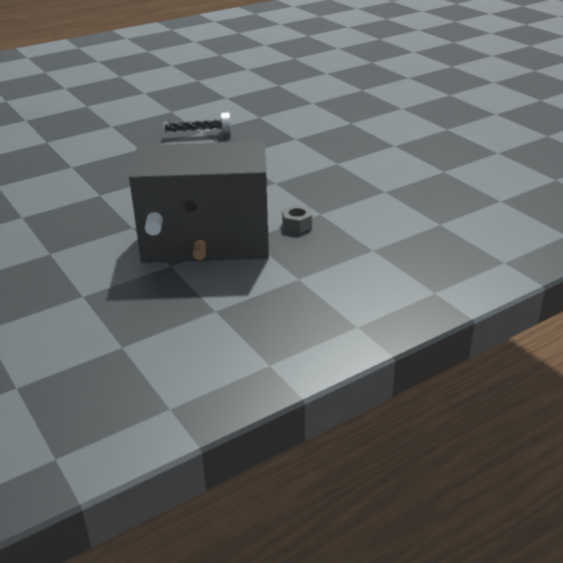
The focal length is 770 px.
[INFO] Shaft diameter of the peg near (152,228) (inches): 0.4
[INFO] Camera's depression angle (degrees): 34
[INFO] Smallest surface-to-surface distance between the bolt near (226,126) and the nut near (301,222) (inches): 5.9
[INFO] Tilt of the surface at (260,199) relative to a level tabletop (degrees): 90
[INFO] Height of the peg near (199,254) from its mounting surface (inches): 0.4
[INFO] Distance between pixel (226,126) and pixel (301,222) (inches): 6.7
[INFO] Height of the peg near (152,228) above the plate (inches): 0.5
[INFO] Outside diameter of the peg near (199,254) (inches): 0.3
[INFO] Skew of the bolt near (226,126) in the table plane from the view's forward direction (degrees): 84
